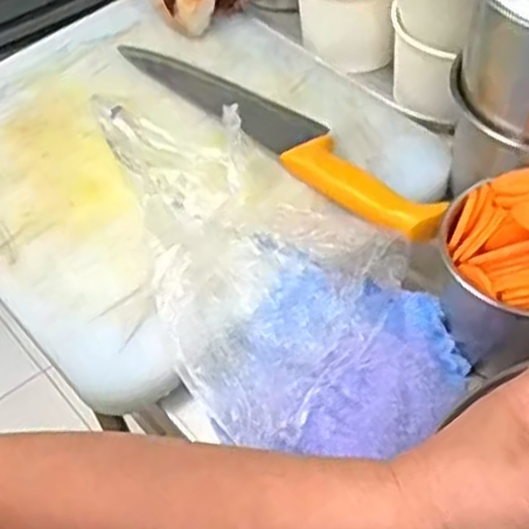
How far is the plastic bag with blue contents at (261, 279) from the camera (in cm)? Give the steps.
Edges: (120, 104), (316, 454)
True size ≈ 28.4 cm
Apparent size = √((316 - 120)² + (454 - 104)²) = 401 px
Focal length ≈ 810 px
Distance from the camera = focal length × true size / apparent size = 810 × 28.4 / 401 = 57.4 cm
